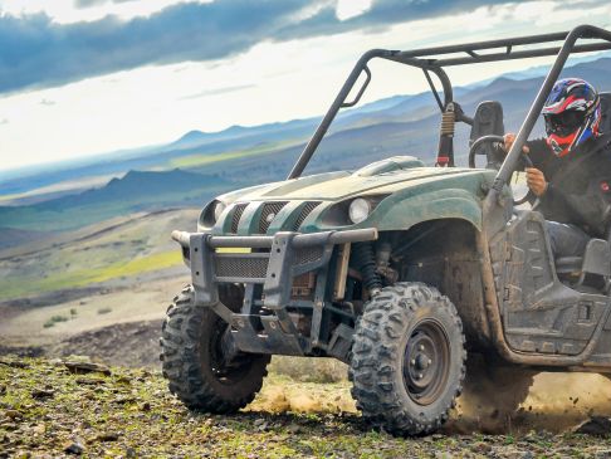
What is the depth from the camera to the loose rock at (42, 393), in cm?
831.2
